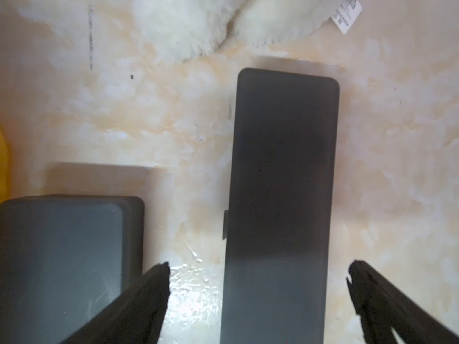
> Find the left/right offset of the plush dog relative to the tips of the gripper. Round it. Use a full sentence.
I need to move sideways to line up with the plush dog, and the move is 5 centimetres left.
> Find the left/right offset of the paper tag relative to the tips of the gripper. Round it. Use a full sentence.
I need to move sideways to line up with the paper tag, and the move is 7 centimetres right.
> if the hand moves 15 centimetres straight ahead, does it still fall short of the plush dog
nope
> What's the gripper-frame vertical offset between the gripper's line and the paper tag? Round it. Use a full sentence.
In the gripper's frame, the paper tag sits relative to its pointing line, up or down, at 12 centimetres up.
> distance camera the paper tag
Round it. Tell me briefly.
The depth of the paper tag is 15 centimetres.
